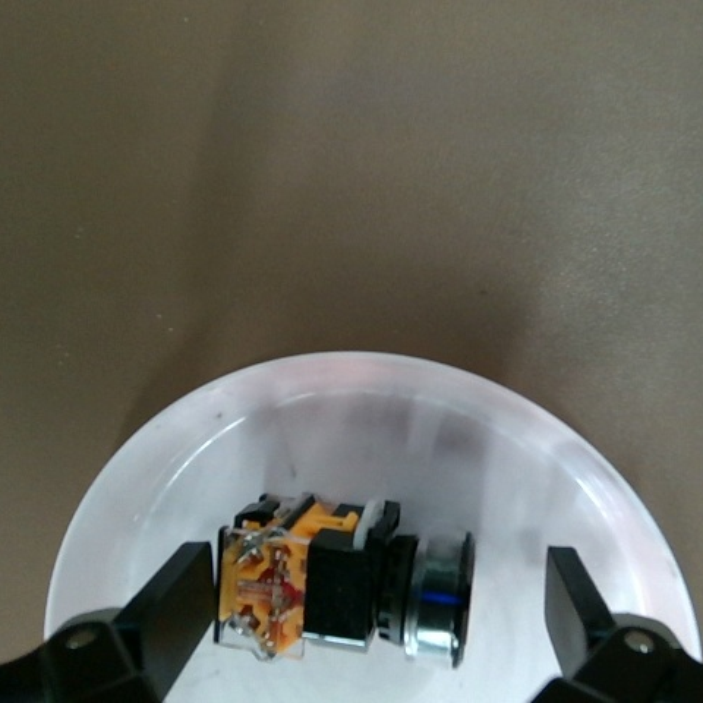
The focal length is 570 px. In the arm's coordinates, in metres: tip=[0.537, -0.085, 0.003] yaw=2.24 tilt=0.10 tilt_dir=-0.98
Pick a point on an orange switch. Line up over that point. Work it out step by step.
Orange switch: at (331, 586)
Spot straight below the gripper: (385, 560)
Gap right in the picture ≈ -0.009 m
Gap up in the picture ≈ 0.006 m (measured in the arm's xy plane; from this camera angle, the point appears below the landing spot)
Picture right, in the arm's axes = (cos(yaw), sin(yaw)) = (cos(2.24), sin(2.24)) = (-0.620, 0.784)
Picture up, in the arm's axes = (-sin(yaw), cos(yaw)) = (-0.784, -0.620)
Move = gap right × picture right + gap up × picture up = -0.009 × (-0.620, 0.784) + 0.006 × (-0.784, -0.620) = (0.001, -0.011) m
Target = tip + move = (0.537, -0.085) + (0.001, -0.011) = (0.538, -0.096) m
Distance to move = √(0.001² + (-0.011)²) = 0.011 m
Already lined up (within 0.02 m)? 0.011 < 0.02, so yes
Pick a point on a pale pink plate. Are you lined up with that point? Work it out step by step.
Pale pink plate: at (390, 382)
Spot straight below the gripper: (385, 560)
Gap right in the picture ≈ 0.002 m
Gap up in the picture ≈ 0.052 m
Picture right, in the arm's axes = (cos(yaw), sin(yaw)) = (cos(2.24), sin(2.24)) = (-0.620, 0.784)
Picture up, in the arm's axes = (-sin(yaw), cos(yaw)) = (-0.784, -0.620)
Move = gap right × picture right + gap up × picture up = 0.002 × (-0.620, 0.784) + 0.052 × (-0.784, -0.620) = (-0.042, -0.031) m
Target = tip + move = (0.537, -0.085) + (-0.042, -0.031) = (0.495, -0.116) m
Distance to move = √((-0.042)² + (-0.031)²) = 0.052 m
Lined up (within 0.02 m)? 0.052 ≥ 0.02, so no
